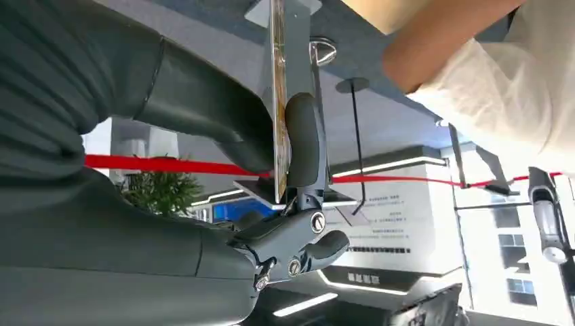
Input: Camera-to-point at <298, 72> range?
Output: 153cm
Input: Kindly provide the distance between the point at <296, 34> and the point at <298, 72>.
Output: 21cm
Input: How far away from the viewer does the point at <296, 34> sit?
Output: 156cm
